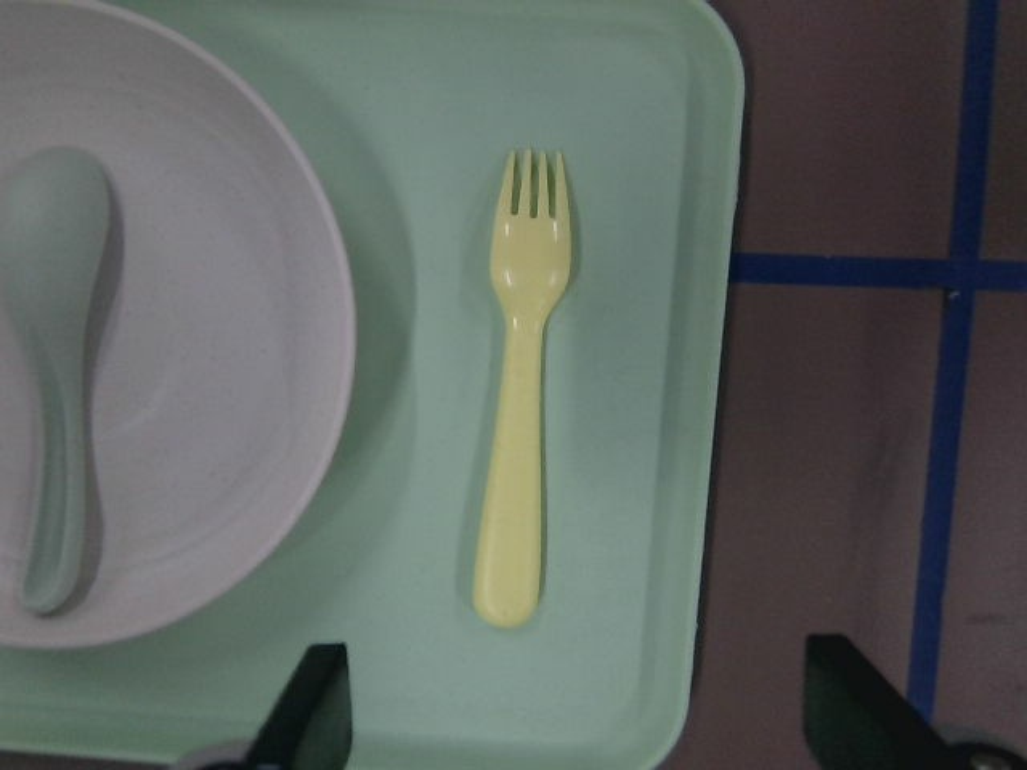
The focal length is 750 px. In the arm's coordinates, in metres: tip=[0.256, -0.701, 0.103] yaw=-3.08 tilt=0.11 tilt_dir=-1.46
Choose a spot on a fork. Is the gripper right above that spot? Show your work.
Fork: at (530, 271)
Where the gripper would land: (556, 559)
Error right in the picture ≈ -0.007 m
Error up in the picture ≈ 0.096 m
Picture right, in the arm's axes = (cos(yaw), sin(yaw)) = (cos(-3.08), sin(-3.08)) = (-0.998, -0.062)
Picture up, in the arm's axes = (-sin(yaw), cos(yaw)) = (0.062, -0.998)
Move = error right × picture right + error up × picture up = -0.007 × (-0.998, -0.062) + 0.096 × (0.062, -0.998) = (0.013, -0.095) m
New position = tip + move = (0.256, -0.701) + (0.013, -0.095) = (0.269, -0.796) m
Length of the move = √(0.013² + (-0.095)²) = 0.096 m
Lined up (within 0.02 m)? 0.096 ≥ 0.02, so no
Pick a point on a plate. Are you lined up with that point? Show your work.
Plate: at (222, 376)
Where the gripper would land: (556, 559)
Error right in the picture ≈ -0.110 m
Error up in the picture ≈ 0.064 m
Picture right, in the arm's axes = (cos(yaw), sin(yaw)) = (cos(-3.08), sin(-3.08)) = (-0.998, -0.062)
Picture up, in the arm's axes = (-sin(yaw), cos(yaw)) = (0.062, -0.998)
Move = error right × picture right + error up × picture up = -0.110 × (-0.998, -0.062) + 0.064 × (0.062, -0.998) = (0.114, -0.057) m
New position = tip + move = (0.256, -0.701) + (0.114, -0.057) = (0.370, -0.758) m
Length of the move = √(0.114² + (-0.057)²) = 0.127 m
Lined up (within 0.02 m)? 0.127 ≥ 0.02, so no
